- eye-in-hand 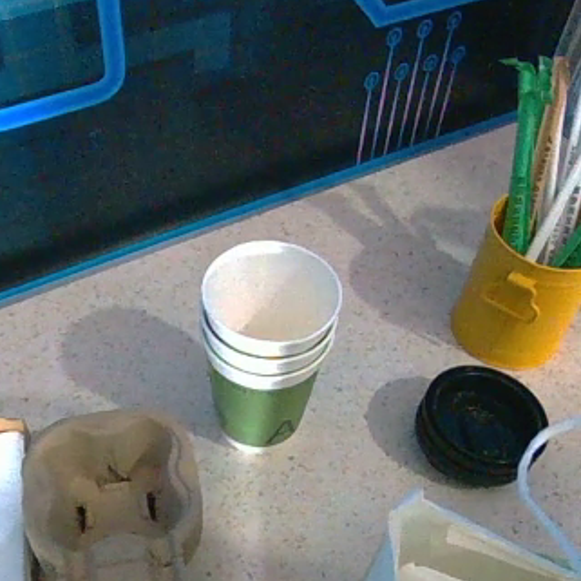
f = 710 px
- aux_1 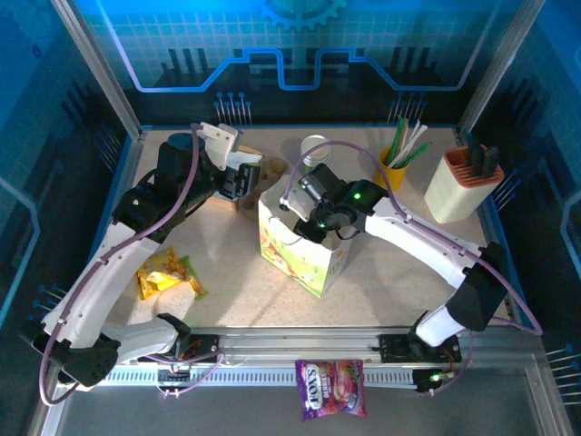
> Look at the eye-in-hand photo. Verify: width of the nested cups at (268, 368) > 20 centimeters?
Nope.
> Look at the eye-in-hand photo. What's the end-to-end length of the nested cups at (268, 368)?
14.8 centimeters.
